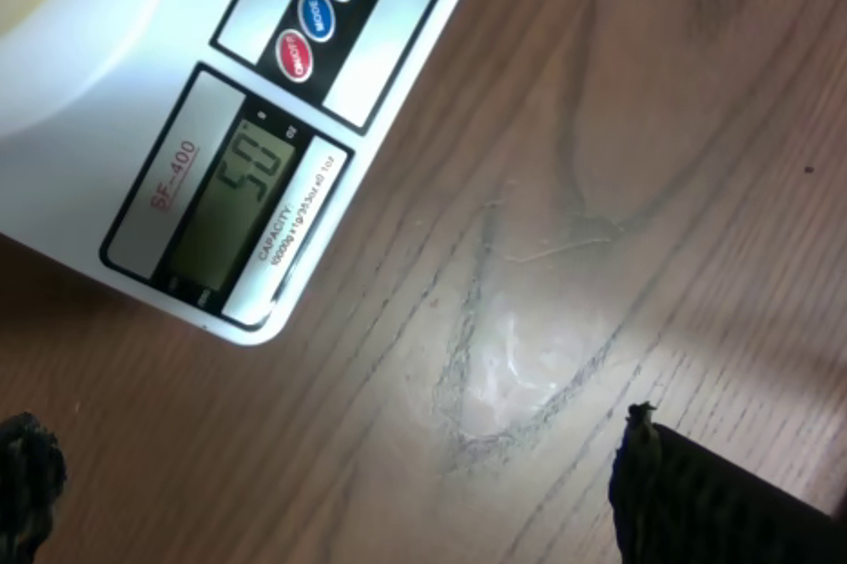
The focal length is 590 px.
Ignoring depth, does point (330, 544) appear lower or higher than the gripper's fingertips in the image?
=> lower
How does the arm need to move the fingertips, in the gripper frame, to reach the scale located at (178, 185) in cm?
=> left: 4.9, up: 1.1, forward: 9.9
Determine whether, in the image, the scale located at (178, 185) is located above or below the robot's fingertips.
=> above
